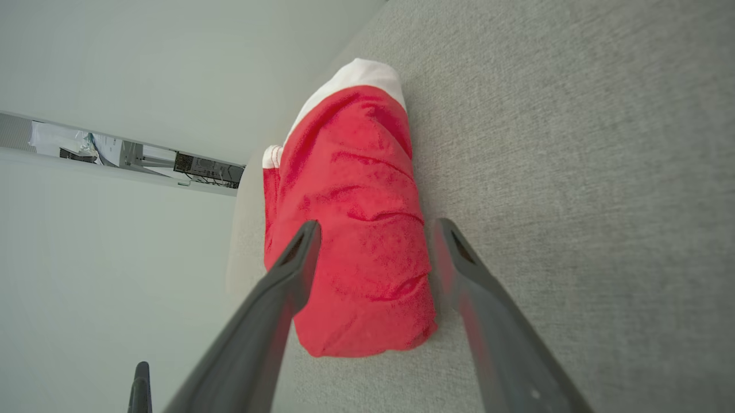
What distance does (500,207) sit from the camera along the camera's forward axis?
0.457 feet

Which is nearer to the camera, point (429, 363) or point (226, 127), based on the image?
point (429, 363)

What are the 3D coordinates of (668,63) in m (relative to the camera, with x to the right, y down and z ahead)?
(0.114, -0.054, 0.101)

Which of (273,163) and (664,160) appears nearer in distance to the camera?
(664,160)

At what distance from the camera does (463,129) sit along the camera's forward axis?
16.6 cm

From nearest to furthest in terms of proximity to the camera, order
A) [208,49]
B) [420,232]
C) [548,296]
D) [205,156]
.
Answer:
[548,296]
[420,232]
[208,49]
[205,156]

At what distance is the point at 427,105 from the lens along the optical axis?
193mm

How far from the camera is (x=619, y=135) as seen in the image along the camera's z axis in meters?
0.11

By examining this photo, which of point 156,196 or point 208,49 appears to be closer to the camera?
point 208,49

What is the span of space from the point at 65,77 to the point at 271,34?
2.178 feet

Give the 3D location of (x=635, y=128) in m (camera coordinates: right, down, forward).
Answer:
(0.103, -0.030, 0.105)

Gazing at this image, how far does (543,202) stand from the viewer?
125 millimetres

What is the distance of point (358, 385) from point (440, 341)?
3.12 inches

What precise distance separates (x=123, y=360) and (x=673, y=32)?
1238 mm

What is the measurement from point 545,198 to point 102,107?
4.233 feet

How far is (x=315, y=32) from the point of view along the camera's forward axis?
645mm

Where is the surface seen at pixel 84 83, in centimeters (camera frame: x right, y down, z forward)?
(-84.0, -36.5, 80.3)

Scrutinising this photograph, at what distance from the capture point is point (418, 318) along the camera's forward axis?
0.14 meters

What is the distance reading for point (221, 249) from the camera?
1043 millimetres

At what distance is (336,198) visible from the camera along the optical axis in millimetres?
168

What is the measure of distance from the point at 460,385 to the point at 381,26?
11.55 inches

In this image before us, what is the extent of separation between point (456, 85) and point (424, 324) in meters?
0.14

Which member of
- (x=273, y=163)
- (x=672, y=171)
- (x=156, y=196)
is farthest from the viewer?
(x=156, y=196)
